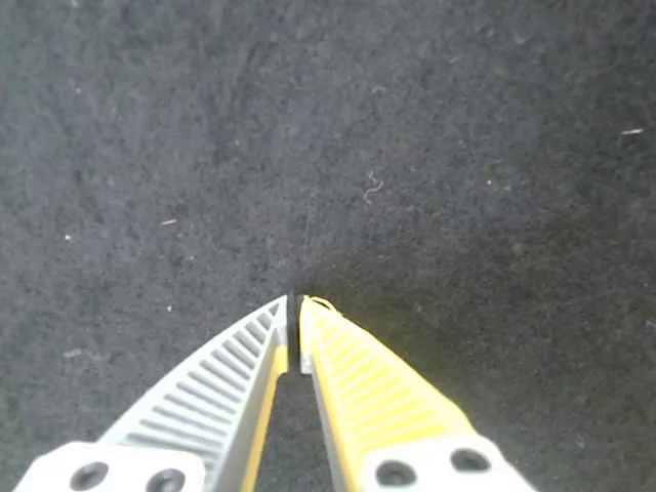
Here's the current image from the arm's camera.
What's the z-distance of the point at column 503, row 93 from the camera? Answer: 4.3 inches
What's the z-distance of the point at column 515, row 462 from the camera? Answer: 5.4 inches
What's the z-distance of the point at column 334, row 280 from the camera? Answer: 4.8 inches
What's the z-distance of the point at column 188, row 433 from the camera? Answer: 3.2 inches
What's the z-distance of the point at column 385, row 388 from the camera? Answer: 3.6 inches
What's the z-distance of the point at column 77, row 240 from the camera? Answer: 4.8 inches
